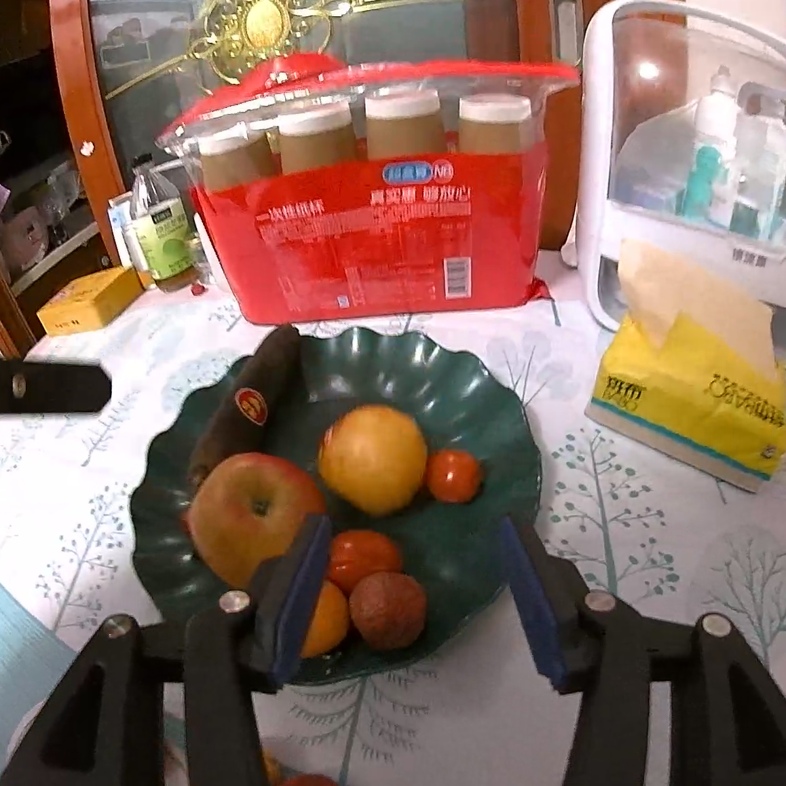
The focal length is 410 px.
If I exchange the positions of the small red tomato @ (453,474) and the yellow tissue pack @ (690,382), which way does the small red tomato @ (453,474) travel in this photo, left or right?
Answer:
Right
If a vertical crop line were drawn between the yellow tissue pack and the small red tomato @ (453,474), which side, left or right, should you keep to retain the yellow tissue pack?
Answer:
Right
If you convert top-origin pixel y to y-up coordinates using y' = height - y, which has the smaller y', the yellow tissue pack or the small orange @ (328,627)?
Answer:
The small orange
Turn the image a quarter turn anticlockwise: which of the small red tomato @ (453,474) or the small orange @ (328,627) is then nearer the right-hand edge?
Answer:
The small orange
